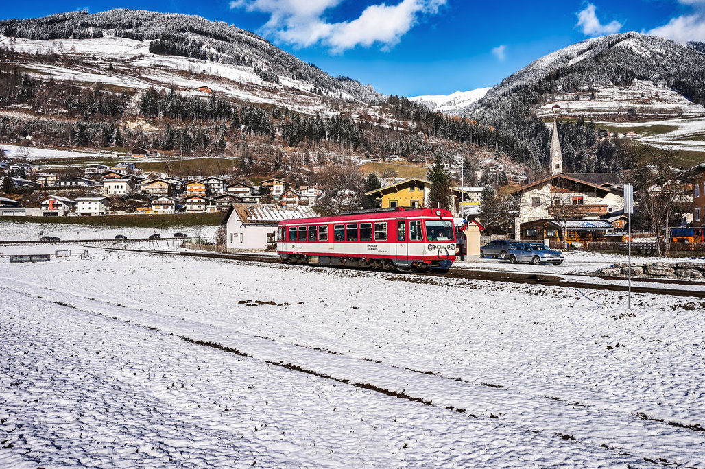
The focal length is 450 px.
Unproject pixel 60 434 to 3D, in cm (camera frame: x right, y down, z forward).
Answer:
(-387, 265, 626)

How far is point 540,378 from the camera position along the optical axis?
29.7 ft

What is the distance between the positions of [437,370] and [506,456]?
158 inches

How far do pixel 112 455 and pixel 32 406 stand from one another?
2.50 metres

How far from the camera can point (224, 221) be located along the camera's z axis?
62041mm

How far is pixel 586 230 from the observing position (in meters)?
56.9

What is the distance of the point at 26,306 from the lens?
18145mm

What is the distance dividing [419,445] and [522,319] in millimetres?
8768

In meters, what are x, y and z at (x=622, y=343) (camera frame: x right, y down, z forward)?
(6.66, 2.68, 10.92)

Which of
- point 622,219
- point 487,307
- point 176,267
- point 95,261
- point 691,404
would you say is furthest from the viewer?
point 622,219

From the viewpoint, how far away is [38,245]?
67.6 metres

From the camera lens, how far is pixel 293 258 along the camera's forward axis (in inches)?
1437

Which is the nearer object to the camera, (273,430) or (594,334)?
(273,430)

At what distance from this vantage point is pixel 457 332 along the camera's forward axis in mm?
12915

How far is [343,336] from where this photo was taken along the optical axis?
1295cm

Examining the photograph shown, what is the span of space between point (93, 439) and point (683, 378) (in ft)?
33.2

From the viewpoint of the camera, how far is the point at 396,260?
25.4 m

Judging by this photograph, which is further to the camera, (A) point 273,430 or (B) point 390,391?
(B) point 390,391

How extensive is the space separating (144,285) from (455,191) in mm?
60360

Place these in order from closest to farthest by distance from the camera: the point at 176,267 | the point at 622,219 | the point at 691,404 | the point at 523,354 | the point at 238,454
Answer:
the point at 238,454, the point at 691,404, the point at 523,354, the point at 176,267, the point at 622,219

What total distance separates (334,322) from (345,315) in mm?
1057

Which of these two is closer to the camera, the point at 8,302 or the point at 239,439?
the point at 239,439

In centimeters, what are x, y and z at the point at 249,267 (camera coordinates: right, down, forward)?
(-762, 246, 3398)
